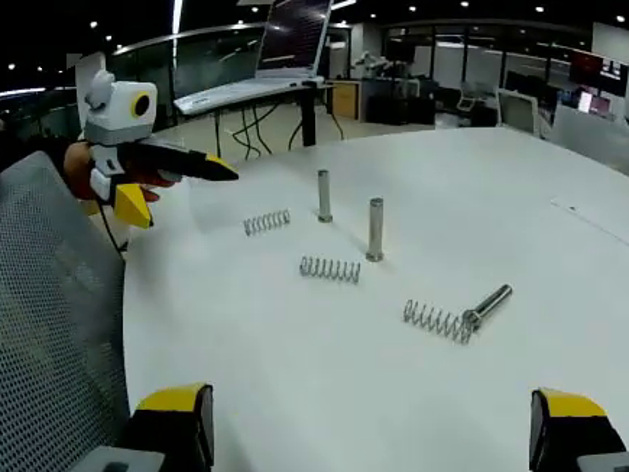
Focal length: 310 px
What's the depth to the spot at pixel 463,28?
[A] 93 inches
[B] 179 inches
[B]
Give an estimate of the distance between the spot at pixel 155,230 and the spot at pixel 250,339.
[A] 10 inches
[B] 6 inches
[A]
Estimate depth: the spot at pixel 488,445.
[A] 21 inches
[B] 10 inches
[C] 45 inches
[D] 5 inches
[D]
What's farther from the viewpoint: the spot at pixel 621,222 or the spot at pixel 605,326?
[A] the spot at pixel 621,222
[B] the spot at pixel 605,326
[A]
